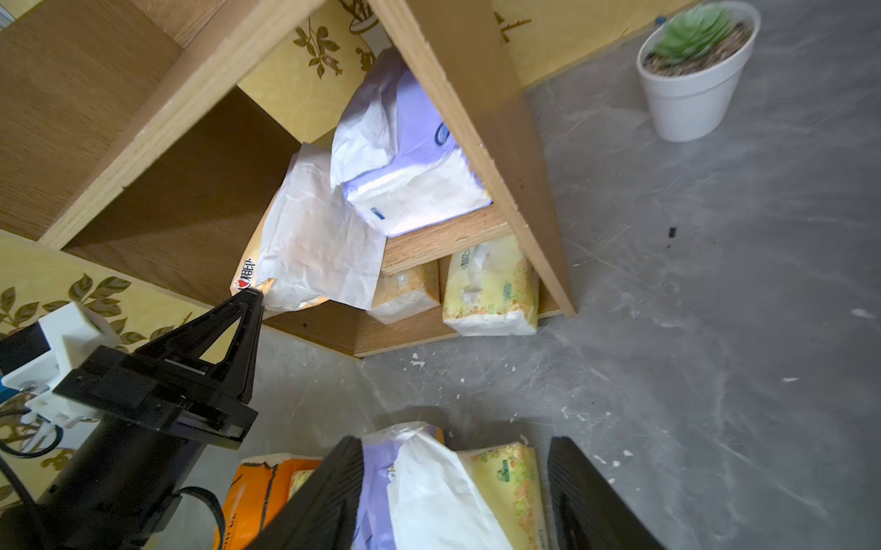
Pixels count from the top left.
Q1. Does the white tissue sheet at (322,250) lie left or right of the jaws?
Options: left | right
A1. left

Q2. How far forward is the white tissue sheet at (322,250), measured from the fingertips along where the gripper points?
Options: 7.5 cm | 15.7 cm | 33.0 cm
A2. 15.7 cm

